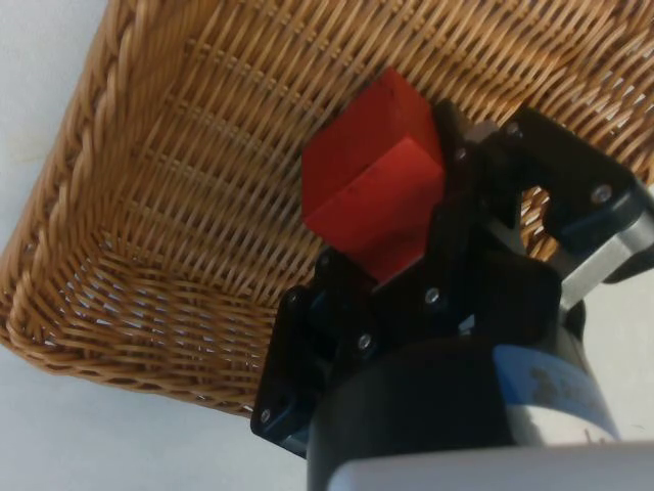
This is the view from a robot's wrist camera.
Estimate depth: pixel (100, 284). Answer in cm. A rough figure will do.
29 cm
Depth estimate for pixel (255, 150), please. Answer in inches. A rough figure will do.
10 in
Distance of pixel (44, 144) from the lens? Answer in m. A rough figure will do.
0.27 m
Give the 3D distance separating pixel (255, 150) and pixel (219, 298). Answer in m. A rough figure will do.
0.09 m
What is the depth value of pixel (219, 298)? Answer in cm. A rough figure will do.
31 cm
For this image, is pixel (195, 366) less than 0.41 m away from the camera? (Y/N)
Y
